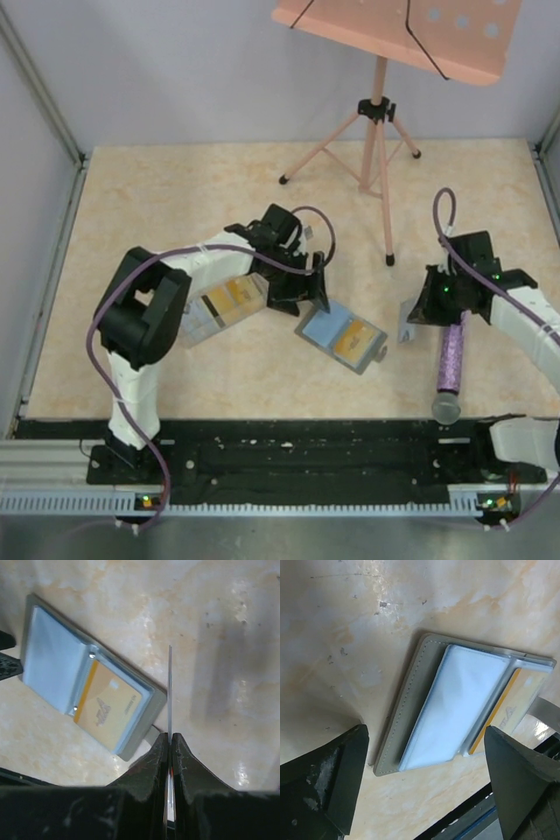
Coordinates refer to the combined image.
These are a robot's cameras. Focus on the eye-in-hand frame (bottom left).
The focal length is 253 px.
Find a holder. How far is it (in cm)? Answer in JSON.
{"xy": [56, 659], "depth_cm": 23.9}
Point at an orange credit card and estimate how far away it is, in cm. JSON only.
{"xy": [105, 703], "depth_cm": 23.6}
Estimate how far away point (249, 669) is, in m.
0.180
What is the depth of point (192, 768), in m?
0.091
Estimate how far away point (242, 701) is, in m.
0.193
